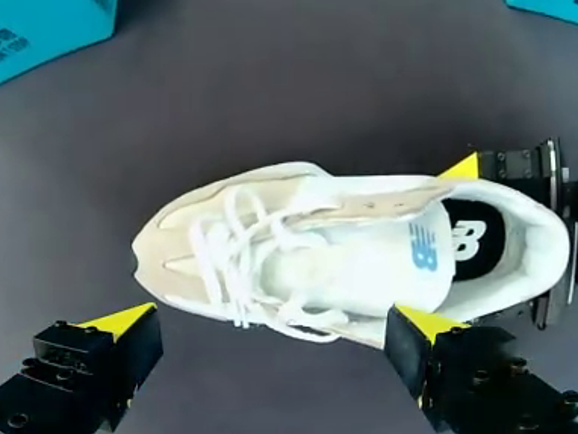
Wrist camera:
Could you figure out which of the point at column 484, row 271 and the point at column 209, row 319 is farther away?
The point at column 209, row 319
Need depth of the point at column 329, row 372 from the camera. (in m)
Roughly 0.260 metres
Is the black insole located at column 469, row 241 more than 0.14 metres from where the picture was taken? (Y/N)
Y
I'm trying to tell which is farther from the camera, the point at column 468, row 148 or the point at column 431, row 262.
The point at column 468, row 148
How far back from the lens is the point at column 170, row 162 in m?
Roughly 0.253 metres
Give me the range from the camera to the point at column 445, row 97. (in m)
Roughly 0.236 metres
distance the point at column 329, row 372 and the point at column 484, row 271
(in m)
Roughly 0.155 metres
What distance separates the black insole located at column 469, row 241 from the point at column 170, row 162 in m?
Roughly 0.244 metres
